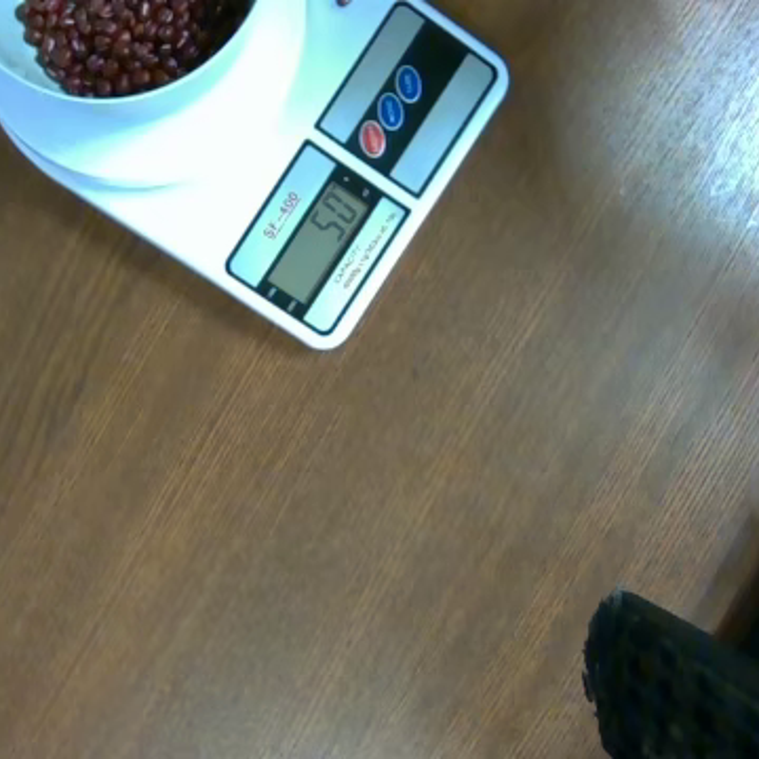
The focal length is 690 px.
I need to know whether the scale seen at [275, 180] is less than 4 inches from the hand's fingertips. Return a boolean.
false

